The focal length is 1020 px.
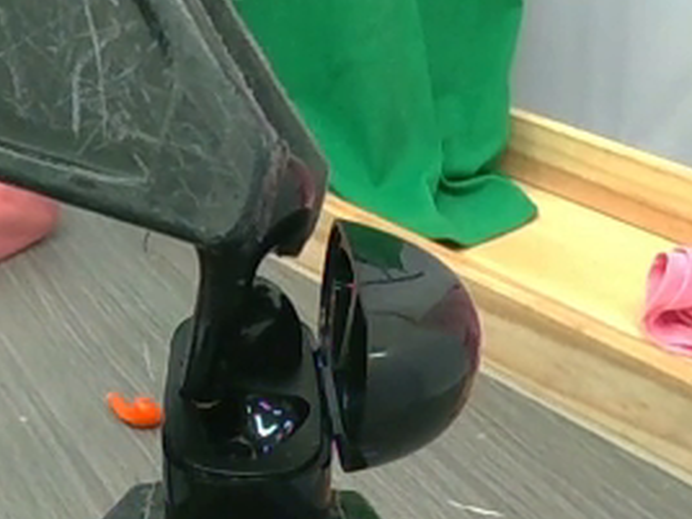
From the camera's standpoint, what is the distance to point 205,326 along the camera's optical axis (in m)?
0.116

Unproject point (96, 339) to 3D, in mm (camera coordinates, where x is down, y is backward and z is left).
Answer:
(44, -550, 137)

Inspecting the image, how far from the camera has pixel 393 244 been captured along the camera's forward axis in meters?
0.129

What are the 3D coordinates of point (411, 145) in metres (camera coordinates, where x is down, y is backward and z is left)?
(-0.076, -0.713, -0.044)

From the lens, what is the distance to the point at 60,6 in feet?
0.364

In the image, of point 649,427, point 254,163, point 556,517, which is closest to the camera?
point 254,163

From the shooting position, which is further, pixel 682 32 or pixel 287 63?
pixel 682 32

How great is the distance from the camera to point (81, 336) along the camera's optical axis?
55.1 centimetres

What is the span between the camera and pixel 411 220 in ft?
2.162

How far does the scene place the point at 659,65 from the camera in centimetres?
77.2

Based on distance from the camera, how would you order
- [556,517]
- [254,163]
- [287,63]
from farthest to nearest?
[287,63] > [556,517] > [254,163]

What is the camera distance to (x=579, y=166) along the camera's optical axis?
2.409ft

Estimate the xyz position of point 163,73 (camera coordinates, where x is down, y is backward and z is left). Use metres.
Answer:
(-0.020, -0.110, 0.020)

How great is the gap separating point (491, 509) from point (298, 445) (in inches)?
14.03

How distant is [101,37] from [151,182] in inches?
0.64

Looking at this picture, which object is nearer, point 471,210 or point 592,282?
point 592,282

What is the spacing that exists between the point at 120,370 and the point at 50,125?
1.404 ft

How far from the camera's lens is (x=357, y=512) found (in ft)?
0.422

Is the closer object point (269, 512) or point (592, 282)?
point (269, 512)

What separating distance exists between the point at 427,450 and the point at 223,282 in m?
0.387

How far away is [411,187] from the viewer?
697 millimetres

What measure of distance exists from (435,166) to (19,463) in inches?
14.69

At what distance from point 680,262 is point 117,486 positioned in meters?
0.323
